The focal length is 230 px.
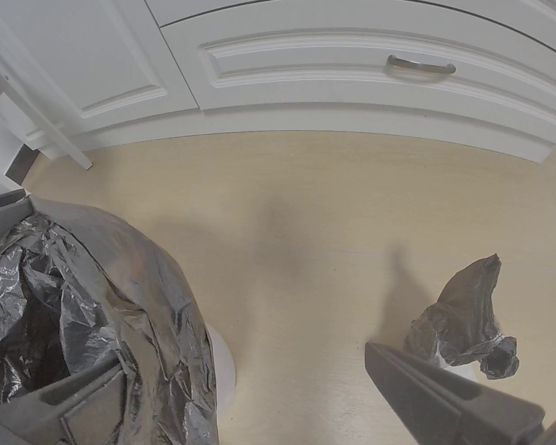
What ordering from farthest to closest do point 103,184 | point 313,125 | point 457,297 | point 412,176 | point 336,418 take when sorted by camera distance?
point 103,184 → point 313,125 → point 412,176 → point 336,418 → point 457,297

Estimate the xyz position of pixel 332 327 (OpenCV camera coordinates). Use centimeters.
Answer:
(7.9, 14.6, 29.9)

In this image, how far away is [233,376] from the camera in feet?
0.908

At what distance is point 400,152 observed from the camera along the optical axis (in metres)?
0.416

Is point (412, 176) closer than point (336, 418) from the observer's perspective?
No

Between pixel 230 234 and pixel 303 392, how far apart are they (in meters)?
0.271

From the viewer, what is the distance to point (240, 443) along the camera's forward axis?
0.767 feet

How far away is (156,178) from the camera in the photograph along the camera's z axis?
0.478 m

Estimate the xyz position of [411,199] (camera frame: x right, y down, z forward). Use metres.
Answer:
(0.232, -0.041, 0.370)

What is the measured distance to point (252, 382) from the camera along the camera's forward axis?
277mm

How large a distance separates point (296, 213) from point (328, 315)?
0.172m

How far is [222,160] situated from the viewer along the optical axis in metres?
0.467

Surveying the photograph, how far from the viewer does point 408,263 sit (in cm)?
32.5

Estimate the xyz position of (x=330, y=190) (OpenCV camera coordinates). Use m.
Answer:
(0.092, -0.057, 0.399)

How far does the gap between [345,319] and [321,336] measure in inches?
1.62

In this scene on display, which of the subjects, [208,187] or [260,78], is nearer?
[260,78]

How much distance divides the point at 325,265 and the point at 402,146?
0.291 m

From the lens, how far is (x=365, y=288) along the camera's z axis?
1.043 ft

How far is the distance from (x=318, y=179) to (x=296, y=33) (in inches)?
9.53

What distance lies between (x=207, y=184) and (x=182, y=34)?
275 millimetres

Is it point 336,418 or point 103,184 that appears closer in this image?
point 336,418

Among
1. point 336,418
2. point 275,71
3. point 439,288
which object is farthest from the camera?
point 275,71

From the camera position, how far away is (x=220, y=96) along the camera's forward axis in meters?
0.398
